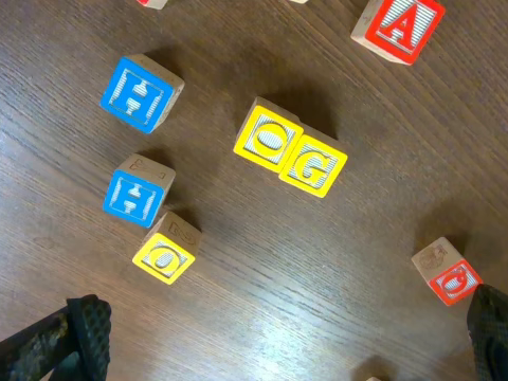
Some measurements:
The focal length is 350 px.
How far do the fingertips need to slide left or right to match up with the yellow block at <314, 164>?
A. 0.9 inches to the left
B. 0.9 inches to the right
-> B.
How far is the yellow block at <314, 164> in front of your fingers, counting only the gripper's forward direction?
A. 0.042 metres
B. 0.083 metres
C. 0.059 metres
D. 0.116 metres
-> D.
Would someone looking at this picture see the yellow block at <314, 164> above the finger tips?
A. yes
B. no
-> A.
